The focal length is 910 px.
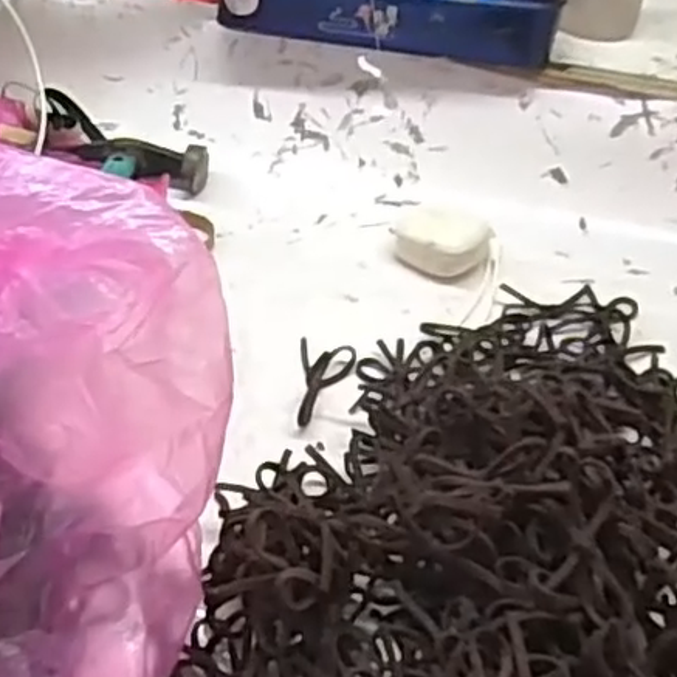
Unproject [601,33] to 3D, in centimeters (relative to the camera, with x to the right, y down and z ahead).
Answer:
(20.3, -23.7, 72.0)

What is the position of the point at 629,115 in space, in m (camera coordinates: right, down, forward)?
(0.211, -0.163, 0.682)

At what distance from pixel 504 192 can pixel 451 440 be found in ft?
0.859

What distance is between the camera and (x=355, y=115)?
0.703 meters

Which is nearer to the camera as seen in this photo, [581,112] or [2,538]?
[2,538]

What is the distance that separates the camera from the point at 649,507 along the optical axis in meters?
0.480

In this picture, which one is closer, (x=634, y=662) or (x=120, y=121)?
(x=634, y=662)

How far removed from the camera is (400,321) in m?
0.597

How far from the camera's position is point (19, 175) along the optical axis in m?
0.325

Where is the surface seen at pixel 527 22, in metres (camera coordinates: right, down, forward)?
(0.134, -0.226, 0.657)

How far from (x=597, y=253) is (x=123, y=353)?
440 mm

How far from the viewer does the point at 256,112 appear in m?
0.710

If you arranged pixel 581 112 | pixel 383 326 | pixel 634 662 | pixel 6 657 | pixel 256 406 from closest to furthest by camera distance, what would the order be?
pixel 6 657 → pixel 634 662 → pixel 256 406 → pixel 383 326 → pixel 581 112

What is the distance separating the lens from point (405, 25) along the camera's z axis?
25.78 inches

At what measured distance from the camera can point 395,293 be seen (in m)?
0.624

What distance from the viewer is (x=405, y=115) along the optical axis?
2.286ft

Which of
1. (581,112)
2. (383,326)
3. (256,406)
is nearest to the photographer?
(256,406)

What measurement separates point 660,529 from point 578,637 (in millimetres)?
79

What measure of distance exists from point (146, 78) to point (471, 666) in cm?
51.7

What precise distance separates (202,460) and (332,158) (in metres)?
0.390

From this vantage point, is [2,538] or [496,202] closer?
[2,538]

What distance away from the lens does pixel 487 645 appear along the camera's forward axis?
396mm

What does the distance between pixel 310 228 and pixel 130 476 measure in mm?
331
